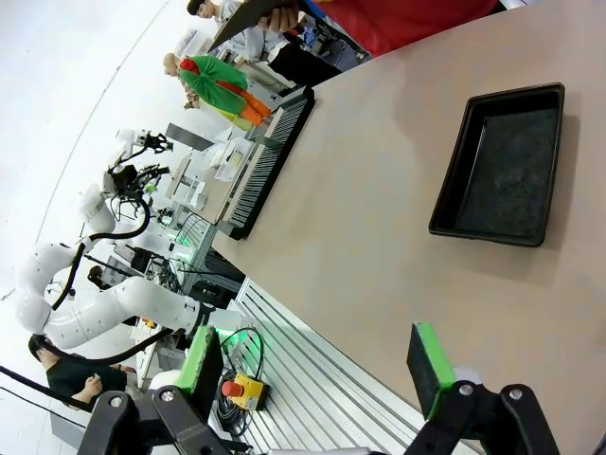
* **the tray at pixel [501, 166]/the spot at pixel [295, 193] farther from lens:** the spot at pixel [295, 193]
* **nearer of the spot at pixel [240, 425] and the spot at pixel [145, 82]:** the spot at pixel [240, 425]
* **depth difference (the spot at pixel [279, 268] farther than the spot at pixel [582, 209]):** 0.440m
* **viewer distance to the spot at pixel [279, 407]:** 0.720m
* **the spot at pixel [145, 82] → the tray at pixel [501, 166] length:** 5.646m
